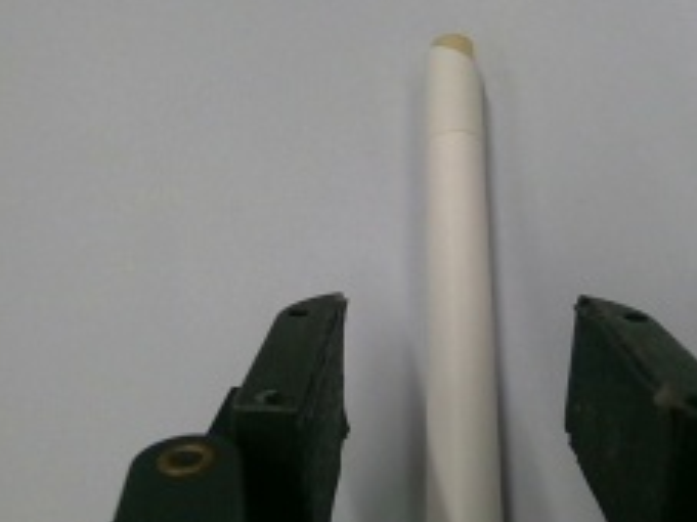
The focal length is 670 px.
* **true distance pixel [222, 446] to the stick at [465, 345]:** 2.4 in
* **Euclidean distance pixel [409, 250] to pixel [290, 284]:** 1.0 in
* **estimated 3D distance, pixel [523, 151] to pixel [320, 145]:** 1.8 in
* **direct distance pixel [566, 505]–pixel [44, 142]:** 5.6 in
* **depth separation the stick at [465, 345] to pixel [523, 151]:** 1.0 in
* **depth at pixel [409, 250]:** 5.5 in
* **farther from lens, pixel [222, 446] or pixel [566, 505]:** Pixel [566, 505]
